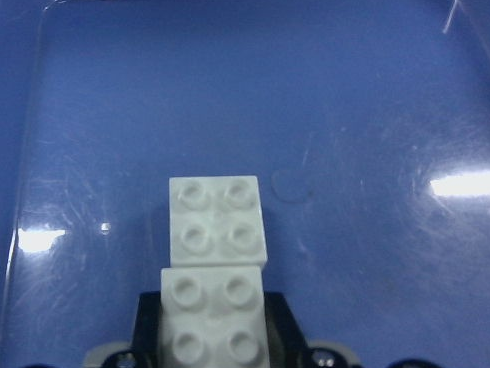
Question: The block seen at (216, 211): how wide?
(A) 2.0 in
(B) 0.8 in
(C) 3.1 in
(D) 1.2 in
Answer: D

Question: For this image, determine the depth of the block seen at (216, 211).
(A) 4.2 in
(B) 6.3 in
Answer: B

